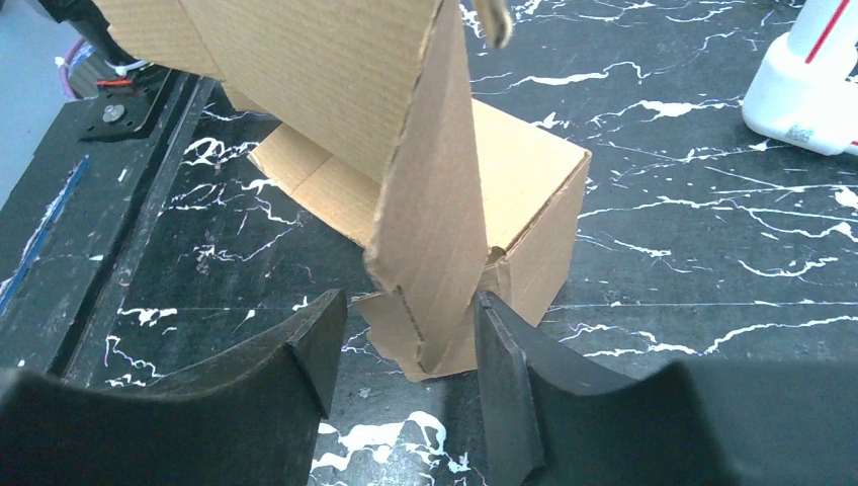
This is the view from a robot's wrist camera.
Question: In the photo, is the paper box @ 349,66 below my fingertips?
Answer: nope

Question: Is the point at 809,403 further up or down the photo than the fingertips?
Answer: down

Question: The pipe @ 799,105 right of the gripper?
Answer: yep

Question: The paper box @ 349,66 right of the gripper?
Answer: nope

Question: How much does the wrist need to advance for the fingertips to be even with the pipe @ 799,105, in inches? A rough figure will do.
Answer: roughly 4in

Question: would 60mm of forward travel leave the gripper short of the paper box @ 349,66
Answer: nope

